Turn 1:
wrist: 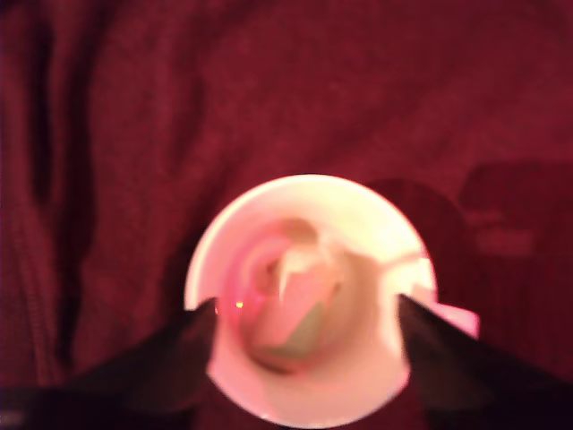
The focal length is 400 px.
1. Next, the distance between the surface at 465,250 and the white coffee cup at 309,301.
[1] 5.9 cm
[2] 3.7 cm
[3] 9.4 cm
3
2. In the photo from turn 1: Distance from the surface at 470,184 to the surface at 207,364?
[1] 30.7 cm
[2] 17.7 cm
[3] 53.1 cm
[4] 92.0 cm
2
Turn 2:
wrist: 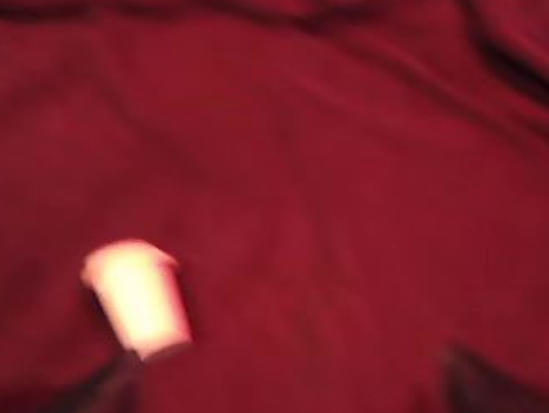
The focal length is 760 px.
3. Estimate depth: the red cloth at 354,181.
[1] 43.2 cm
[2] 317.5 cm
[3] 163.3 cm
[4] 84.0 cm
1
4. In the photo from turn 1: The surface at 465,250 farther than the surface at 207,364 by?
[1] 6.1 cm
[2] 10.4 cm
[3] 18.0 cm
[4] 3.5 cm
2
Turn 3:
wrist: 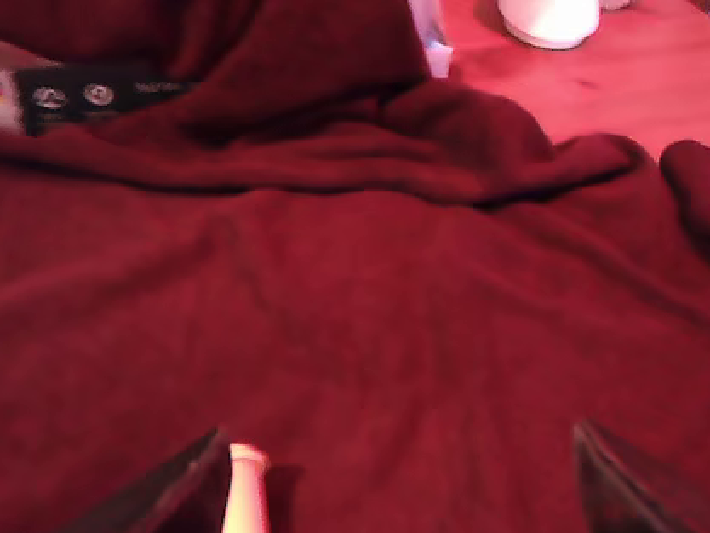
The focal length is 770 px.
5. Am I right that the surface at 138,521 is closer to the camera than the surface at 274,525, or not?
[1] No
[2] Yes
2
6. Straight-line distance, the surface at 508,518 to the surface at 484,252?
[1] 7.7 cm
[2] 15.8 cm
2
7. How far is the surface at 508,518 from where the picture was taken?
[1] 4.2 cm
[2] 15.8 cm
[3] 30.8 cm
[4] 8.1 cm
3
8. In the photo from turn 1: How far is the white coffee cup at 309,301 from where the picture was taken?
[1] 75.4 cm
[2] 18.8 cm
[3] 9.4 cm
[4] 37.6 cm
2
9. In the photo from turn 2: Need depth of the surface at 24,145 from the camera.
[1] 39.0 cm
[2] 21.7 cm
1
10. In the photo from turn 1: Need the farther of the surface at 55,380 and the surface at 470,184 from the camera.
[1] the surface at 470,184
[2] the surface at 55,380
1
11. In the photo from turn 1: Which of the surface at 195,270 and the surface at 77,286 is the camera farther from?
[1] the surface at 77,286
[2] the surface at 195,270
1
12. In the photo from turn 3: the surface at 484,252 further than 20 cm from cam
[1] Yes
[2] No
1
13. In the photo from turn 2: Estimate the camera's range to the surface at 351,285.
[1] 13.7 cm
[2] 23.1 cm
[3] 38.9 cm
3
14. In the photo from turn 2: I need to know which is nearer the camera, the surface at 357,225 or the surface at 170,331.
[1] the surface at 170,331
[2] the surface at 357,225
1
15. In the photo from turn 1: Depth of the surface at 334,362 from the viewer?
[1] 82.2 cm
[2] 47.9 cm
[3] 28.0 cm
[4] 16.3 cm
4
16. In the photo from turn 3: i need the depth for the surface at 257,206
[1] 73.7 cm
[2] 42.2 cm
2
